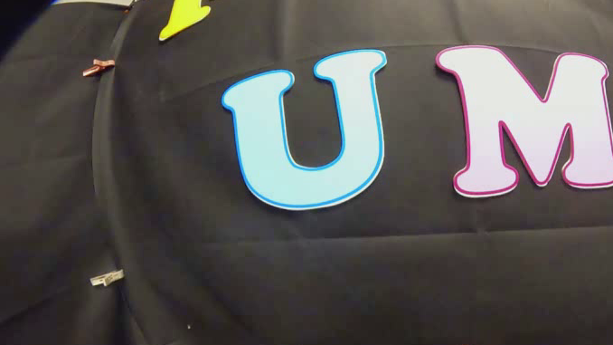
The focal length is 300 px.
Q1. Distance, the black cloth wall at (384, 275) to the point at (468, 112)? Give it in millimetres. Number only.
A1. 363

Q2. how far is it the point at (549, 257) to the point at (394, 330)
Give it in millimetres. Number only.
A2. 343

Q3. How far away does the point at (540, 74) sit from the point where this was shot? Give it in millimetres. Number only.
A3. 385

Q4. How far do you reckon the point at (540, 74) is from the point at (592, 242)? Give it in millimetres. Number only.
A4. 375

